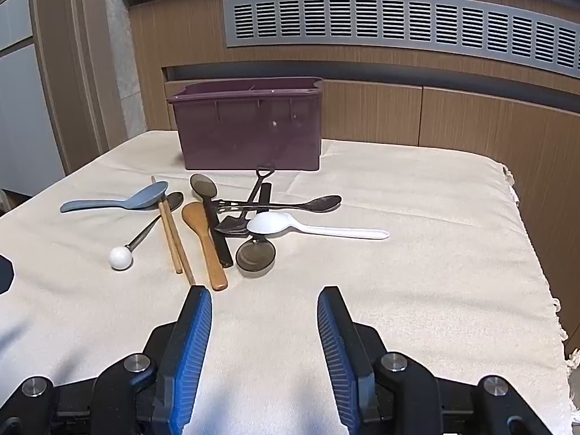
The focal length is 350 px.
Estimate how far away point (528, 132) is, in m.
0.40
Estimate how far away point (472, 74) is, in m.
0.40
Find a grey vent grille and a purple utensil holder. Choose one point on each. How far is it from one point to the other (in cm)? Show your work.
Grey vent grille: at (384, 19), depth ~ 41.4 cm
Purple utensil holder: at (247, 123), depth ~ 41.7 cm
Gap in the image plane ~ 23.9 cm
Depth gap = 41.7 - 41.4 = 0.3 cm
Total distance = sqrt(gap in the image plane**2 + depth gap**2) = sqrt(23.9**2 + 0.3**2) = 23.9 cm
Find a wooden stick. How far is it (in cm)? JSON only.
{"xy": [164, 203], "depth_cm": 38.1}
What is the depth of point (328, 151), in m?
0.48
